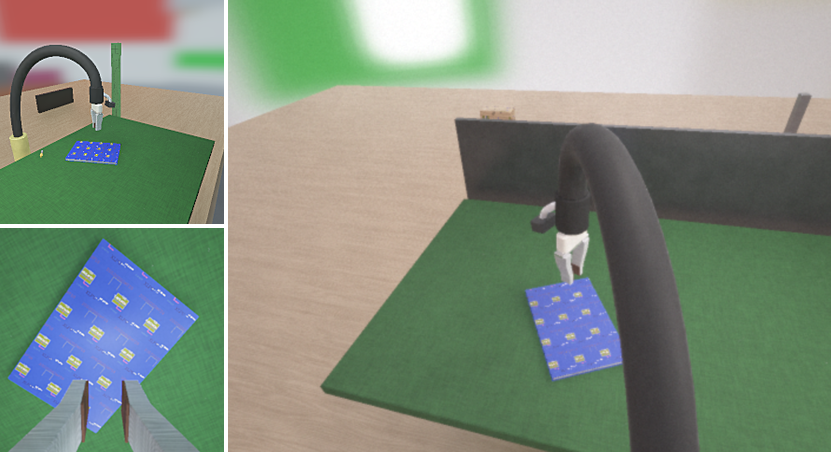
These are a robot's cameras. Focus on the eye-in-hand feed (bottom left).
The vector from the book at (103, 334) to point (223, 266) has a length of 0.185 m.
The Euclidean distance from point (184, 296) to point (203, 271) measures 0.040 m.
The 3D distance between point (70, 254) and point (75, 263) comes to 0.012 m.
